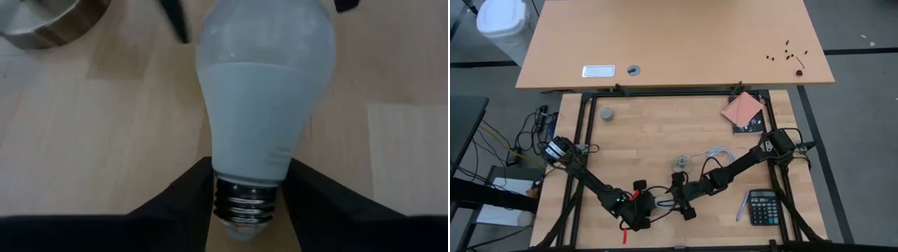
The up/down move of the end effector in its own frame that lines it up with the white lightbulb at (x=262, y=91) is 4 cm up.
